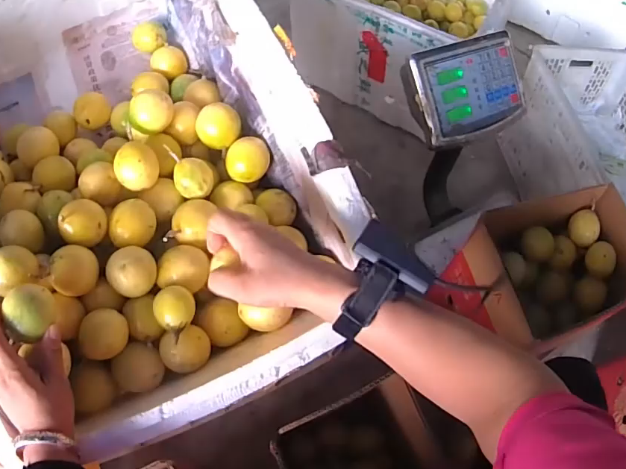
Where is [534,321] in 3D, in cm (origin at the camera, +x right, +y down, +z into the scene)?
(37.2, 14.8, 68.8)

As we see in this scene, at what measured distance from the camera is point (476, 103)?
710 millimetres

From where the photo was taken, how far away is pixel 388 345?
14.28 inches

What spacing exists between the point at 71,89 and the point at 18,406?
0.50 m

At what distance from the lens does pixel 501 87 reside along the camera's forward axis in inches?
28.40

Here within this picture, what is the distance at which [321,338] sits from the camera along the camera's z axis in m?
0.44

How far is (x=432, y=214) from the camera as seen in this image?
38.88 inches

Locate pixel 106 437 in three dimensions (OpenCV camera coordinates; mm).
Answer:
(-176, 191, 359)

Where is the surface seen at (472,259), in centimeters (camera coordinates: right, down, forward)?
(21.8, 3.7, 59.6)

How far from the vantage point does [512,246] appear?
2.023 ft

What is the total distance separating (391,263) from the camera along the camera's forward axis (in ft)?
1.16

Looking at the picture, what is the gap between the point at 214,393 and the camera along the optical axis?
41.1 cm

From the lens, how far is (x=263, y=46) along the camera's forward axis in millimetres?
461
